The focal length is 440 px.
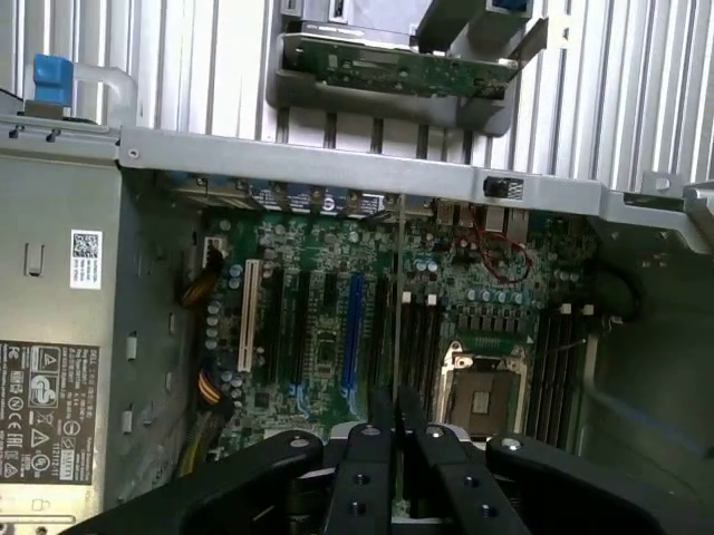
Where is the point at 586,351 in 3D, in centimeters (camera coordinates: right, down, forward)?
(20.2, 6.9, 38.3)

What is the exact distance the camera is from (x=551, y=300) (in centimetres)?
37.5

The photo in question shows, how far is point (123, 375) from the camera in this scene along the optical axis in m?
0.21

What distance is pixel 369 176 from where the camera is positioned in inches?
7.88

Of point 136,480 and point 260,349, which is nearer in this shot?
point 136,480

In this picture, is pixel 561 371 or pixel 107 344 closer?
pixel 107 344

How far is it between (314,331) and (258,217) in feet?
0.33

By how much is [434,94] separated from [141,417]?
0.30m

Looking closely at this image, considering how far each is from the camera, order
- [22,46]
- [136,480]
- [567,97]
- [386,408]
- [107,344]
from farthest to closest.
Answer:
[567,97], [22,46], [136,480], [107,344], [386,408]

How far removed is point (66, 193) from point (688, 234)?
1.031 feet

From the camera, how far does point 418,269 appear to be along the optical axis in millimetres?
353

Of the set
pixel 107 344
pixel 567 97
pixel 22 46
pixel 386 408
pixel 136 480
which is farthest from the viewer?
pixel 567 97

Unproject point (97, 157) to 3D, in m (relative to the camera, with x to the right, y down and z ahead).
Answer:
(-0.111, -0.049, 0.186)

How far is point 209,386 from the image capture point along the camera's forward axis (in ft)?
1.04

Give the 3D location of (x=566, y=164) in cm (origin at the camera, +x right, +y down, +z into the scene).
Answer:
(18.9, -9.8, 39.2)

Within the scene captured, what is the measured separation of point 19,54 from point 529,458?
427mm

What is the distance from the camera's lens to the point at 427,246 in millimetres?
360

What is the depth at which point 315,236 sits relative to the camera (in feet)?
1.15

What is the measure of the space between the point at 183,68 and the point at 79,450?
285 mm

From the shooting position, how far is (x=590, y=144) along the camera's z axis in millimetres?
394

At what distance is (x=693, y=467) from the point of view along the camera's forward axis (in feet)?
0.90

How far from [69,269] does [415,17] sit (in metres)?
0.32

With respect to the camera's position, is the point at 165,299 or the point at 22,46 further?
the point at 22,46
